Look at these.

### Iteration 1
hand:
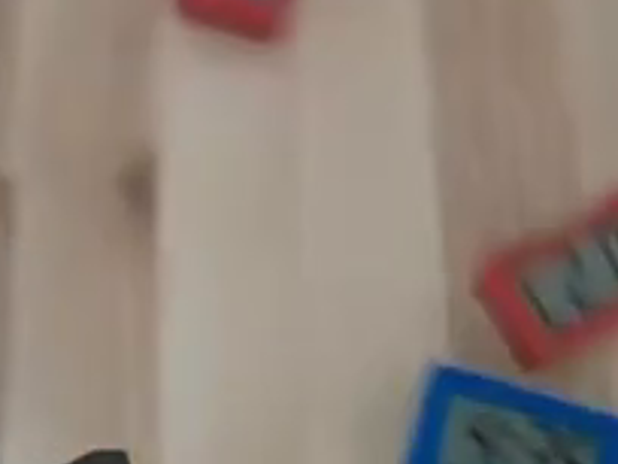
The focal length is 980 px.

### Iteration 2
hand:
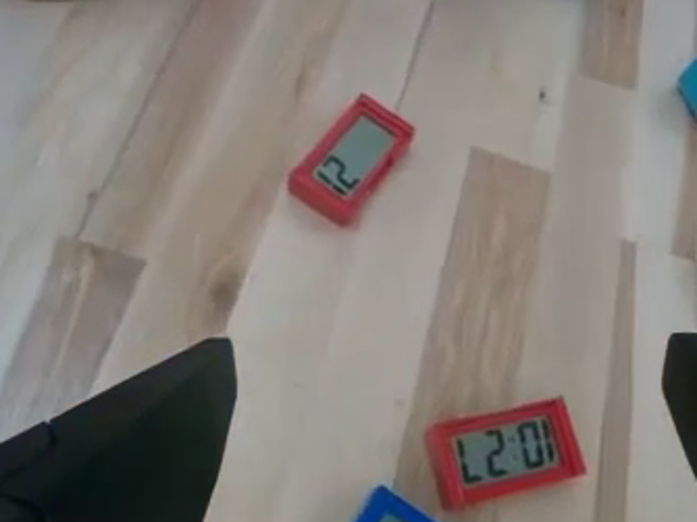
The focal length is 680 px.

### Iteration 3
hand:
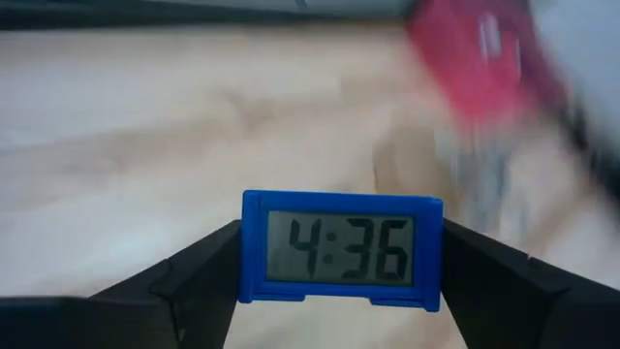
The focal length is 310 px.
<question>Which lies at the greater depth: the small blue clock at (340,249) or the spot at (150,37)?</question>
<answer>The spot at (150,37).</answer>
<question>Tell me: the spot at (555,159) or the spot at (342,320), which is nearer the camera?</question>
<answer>The spot at (342,320).</answer>
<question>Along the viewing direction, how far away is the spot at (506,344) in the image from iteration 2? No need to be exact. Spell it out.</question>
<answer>Thirteen inches.</answer>
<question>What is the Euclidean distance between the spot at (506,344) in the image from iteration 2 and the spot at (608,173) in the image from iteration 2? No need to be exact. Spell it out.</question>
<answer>Five inches.</answer>
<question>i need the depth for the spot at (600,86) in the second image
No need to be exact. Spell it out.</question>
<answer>Fifteen inches.</answer>
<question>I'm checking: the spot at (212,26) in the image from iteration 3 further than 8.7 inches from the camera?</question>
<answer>Yep.</answer>
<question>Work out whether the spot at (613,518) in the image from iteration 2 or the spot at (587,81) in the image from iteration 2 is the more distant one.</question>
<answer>The spot at (587,81) in the image from iteration 2.</answer>
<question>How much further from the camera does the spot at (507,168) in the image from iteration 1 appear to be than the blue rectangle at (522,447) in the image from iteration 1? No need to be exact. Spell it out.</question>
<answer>Two inches.</answer>
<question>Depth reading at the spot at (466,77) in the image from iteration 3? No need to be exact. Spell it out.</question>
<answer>Sixteen inches.</answer>
